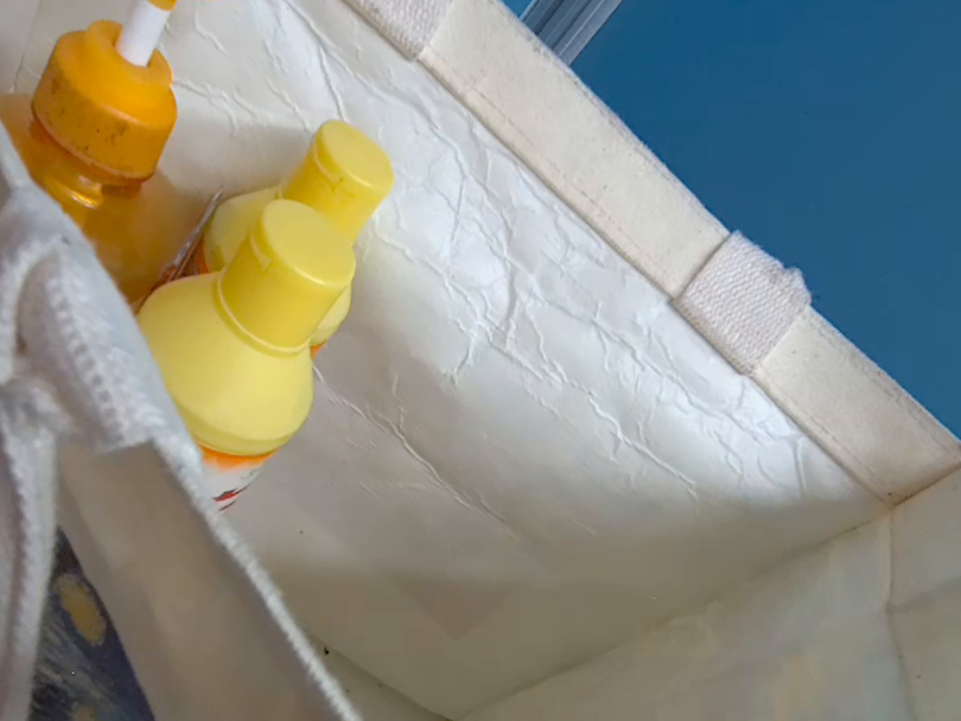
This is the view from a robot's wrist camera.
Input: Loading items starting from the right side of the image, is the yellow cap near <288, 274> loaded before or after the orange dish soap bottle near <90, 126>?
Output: before
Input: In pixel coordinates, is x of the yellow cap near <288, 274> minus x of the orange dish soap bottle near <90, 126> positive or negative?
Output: positive
